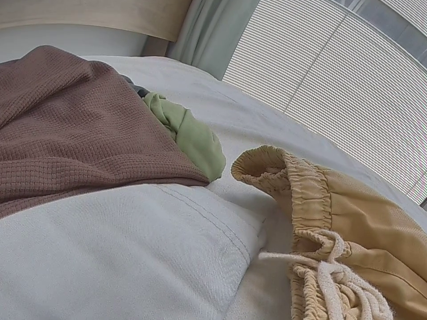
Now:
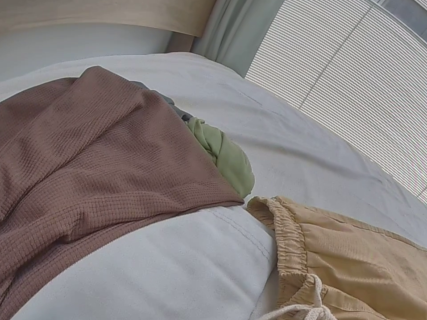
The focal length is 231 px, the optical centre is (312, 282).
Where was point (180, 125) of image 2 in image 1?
[132, 97]
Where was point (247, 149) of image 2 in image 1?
[220, 135]
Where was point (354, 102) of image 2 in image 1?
[333, 105]
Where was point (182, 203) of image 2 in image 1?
[115, 173]
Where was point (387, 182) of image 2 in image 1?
[372, 182]
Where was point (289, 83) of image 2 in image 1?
[266, 88]
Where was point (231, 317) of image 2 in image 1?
out of view
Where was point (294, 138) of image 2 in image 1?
[272, 134]
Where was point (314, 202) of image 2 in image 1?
hidden
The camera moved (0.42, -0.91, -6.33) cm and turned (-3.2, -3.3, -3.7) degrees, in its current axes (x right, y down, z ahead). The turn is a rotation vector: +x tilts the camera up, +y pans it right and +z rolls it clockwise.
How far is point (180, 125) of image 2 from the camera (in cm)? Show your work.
Match in image 1: (132, 97)
Lens distortion: too large to triangulate
Depth ≈ 18.8 cm
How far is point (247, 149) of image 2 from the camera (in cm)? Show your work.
Match in image 1: (220, 135)
Lens distortion: too large to triangulate
Depth ≈ 34.2 cm
